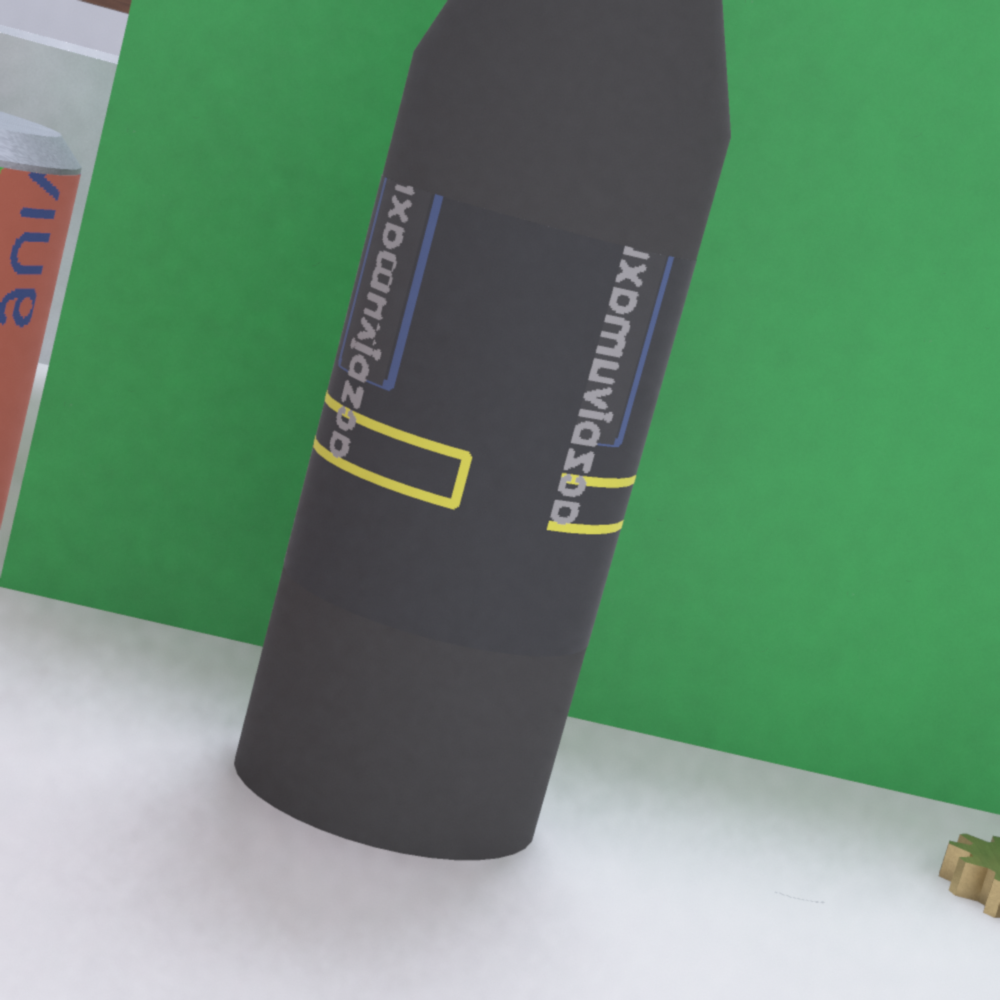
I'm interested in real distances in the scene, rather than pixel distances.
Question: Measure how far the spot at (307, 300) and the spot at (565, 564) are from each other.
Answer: My estimate is 0.12 m.

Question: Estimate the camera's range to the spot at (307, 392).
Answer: Around 0.46 m.

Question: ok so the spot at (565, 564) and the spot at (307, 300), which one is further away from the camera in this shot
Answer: The spot at (307, 300) is the farther one.

